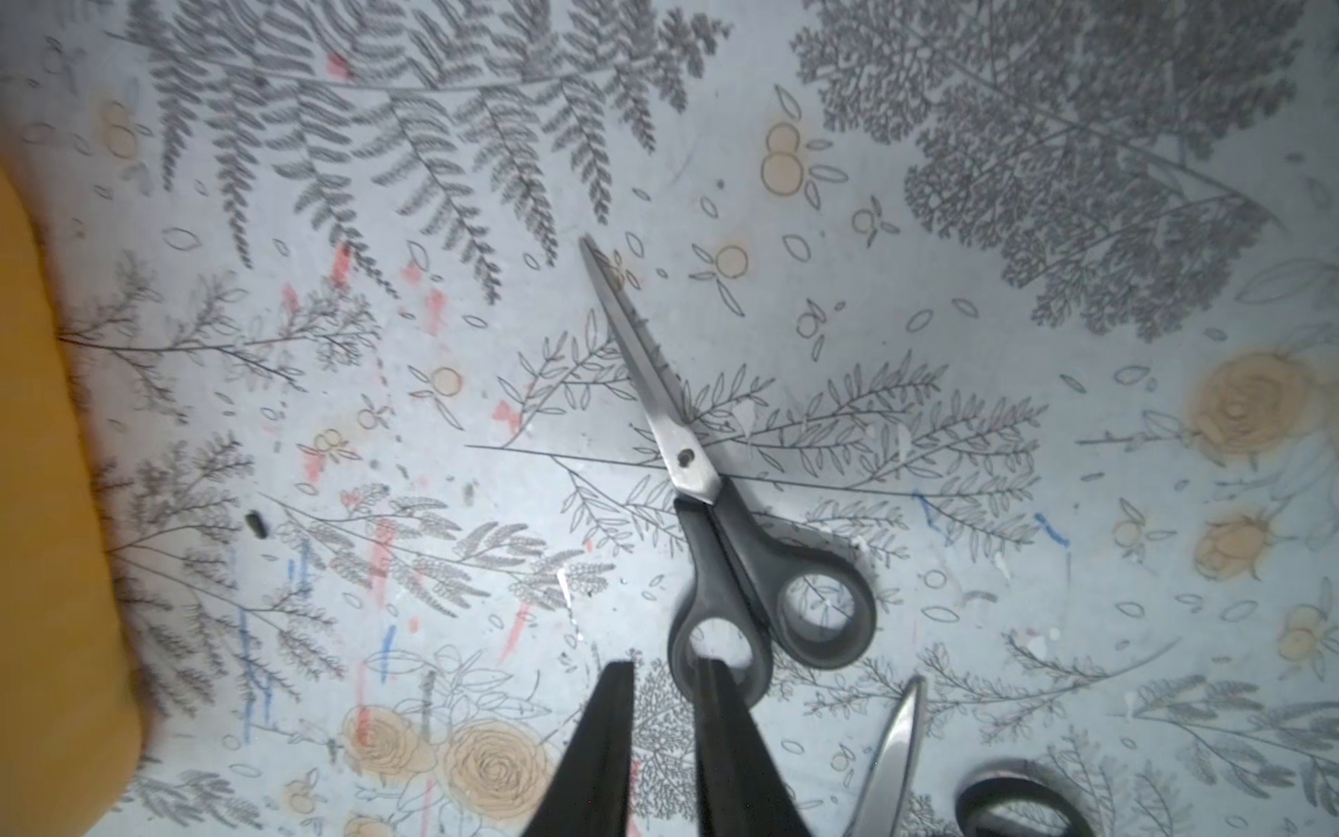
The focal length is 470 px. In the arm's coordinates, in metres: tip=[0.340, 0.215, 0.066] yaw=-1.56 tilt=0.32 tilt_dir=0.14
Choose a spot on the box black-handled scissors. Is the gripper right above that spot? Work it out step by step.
Box black-handled scissors: pixel (746, 565)
Spot straight below the gripper: (672, 568)
Error right in the picture ≈ 0.021 m
Error up in the picture ≈ 0.005 m
Picture right, in the arm's axes = (cos(yaw), sin(yaw)) = (cos(-1.56), sin(-1.56)) = (0.011, -1.000)
Picture up, in the arm's axes = (-sin(yaw), cos(yaw)) = (1.000, 0.011)
Move = error right * picture right + error up * picture up = 0.021 * (0.011, -1.000) + 0.005 * (1.000, 0.011) = (0.005, -0.021) m
New position = tip + move = (0.340, 0.215) + (0.005, -0.021) = (0.345, 0.194) m
Length of the move = sqrt(0.005^2 + (-0.021)^2) = 0.022 m
Lined up (within 0.02 m)? 0.022 >= 0.02, so no
